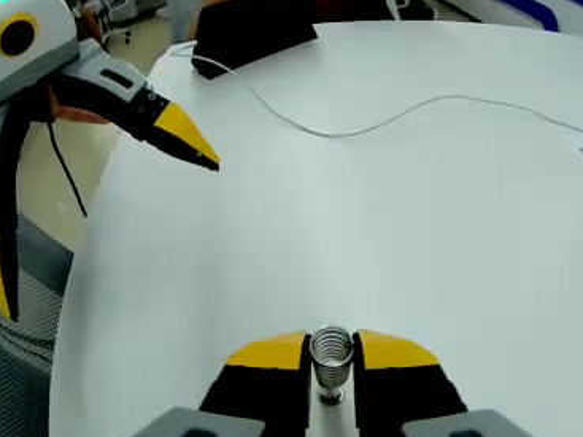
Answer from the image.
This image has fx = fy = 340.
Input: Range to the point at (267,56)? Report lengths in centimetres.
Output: About 51.6 centimetres from the camera.
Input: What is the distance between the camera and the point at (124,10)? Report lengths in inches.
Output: I'd say 130.4 inches.
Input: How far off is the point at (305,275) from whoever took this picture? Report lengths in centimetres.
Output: The point at (305,275) sits about 25.0 centimetres away.
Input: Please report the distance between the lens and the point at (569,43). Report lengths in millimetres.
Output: Its depth is about 550 millimetres.
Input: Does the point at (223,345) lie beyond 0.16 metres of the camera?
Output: yes
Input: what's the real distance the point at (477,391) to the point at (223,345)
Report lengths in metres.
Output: About 0.172 metres.
